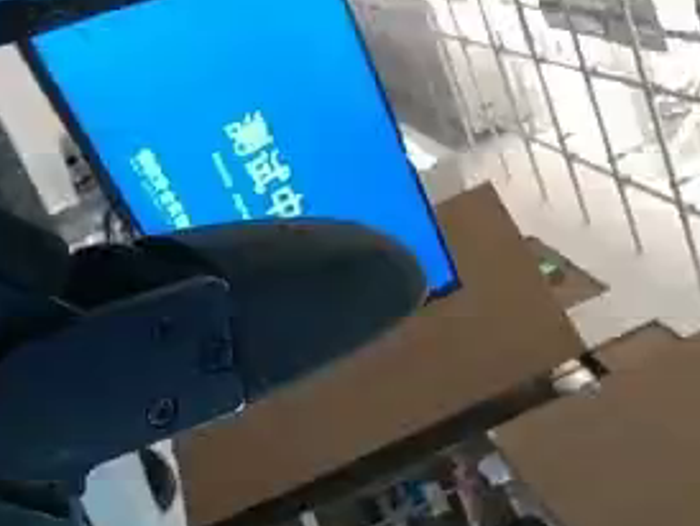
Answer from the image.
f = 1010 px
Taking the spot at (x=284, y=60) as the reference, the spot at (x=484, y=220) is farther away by 3212 mm.
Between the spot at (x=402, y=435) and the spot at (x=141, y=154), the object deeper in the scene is the spot at (x=402, y=435).
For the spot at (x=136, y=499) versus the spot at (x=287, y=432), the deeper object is the spot at (x=287, y=432).
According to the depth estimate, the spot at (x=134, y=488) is 1018 mm from the camera.
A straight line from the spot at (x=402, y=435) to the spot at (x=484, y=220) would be 1076 mm long.
